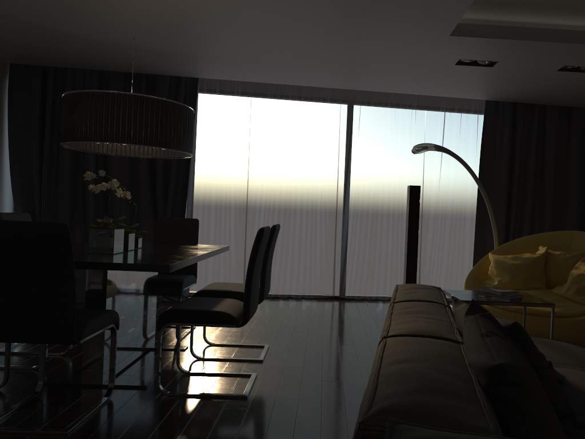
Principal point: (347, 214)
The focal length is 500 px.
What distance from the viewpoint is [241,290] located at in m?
3.57

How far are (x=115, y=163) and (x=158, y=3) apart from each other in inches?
103

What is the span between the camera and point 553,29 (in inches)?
157

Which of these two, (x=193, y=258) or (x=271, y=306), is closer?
(x=193, y=258)

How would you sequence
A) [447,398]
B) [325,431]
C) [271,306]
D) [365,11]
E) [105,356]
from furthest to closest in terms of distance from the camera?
[271,306]
[365,11]
[105,356]
[325,431]
[447,398]

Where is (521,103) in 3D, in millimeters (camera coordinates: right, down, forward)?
(2127, -1356, 6155)

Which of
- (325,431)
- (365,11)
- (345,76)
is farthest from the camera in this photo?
(345,76)

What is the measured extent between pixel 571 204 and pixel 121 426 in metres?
5.59

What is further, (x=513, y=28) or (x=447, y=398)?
(x=513, y=28)

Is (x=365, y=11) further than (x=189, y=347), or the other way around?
(x=189, y=347)

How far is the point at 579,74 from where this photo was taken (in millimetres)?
4814

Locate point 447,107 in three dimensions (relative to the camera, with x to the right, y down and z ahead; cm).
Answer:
(128, -138, 647)

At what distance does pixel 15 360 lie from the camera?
330 cm

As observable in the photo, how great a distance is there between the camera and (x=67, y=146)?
3.25 m

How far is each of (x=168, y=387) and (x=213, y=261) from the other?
126 inches

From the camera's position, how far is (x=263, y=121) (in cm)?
615

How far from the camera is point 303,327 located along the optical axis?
464 centimetres

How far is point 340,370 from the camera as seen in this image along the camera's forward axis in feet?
11.2

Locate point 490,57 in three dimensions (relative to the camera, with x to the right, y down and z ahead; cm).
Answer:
(126, -138, 443)

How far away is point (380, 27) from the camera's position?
12.6 feet

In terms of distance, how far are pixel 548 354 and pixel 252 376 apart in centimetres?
177

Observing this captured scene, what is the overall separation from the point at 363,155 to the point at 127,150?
342cm

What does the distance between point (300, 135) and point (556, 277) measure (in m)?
3.34
